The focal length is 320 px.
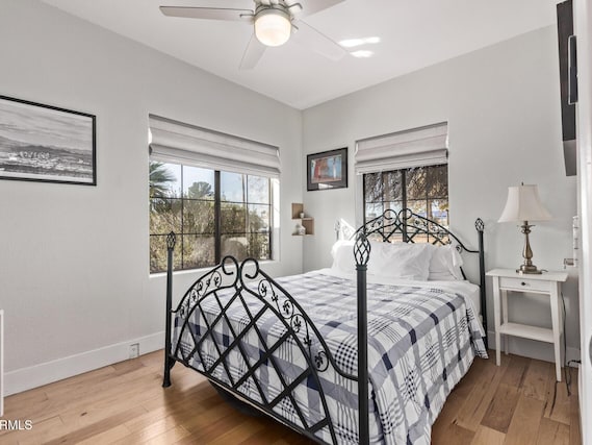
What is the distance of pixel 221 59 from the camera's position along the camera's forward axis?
10.7 ft

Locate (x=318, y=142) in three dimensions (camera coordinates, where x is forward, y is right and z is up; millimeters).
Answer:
(4396, 306, 1083)

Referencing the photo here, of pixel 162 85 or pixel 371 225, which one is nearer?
pixel 162 85

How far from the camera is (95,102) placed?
2663 millimetres

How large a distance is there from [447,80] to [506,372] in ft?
8.81

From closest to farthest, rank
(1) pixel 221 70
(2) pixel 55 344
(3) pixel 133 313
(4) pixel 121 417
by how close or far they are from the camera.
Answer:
(4) pixel 121 417
(2) pixel 55 344
(3) pixel 133 313
(1) pixel 221 70

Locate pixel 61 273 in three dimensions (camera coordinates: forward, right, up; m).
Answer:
(2.46, -1.80, -0.39)

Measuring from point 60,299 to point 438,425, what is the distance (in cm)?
273

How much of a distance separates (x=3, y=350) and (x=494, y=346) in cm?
380

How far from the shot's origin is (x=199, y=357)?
2.11 metres

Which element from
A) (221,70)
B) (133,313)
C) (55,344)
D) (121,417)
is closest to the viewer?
(121,417)

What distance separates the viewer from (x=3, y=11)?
2.25 meters

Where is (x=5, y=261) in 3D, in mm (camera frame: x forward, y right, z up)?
(2226, -2018, -268)

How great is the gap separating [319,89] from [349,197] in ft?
4.46

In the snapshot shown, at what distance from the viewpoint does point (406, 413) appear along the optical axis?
1.44m

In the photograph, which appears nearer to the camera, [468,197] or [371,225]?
[468,197]

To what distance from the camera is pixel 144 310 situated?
2944 millimetres

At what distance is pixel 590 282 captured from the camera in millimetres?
466

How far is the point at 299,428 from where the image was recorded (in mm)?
1534

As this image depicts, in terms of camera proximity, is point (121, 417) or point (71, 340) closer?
point (121, 417)

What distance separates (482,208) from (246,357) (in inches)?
99.9

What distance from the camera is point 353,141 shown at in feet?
13.2

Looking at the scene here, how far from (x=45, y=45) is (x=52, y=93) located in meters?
0.35
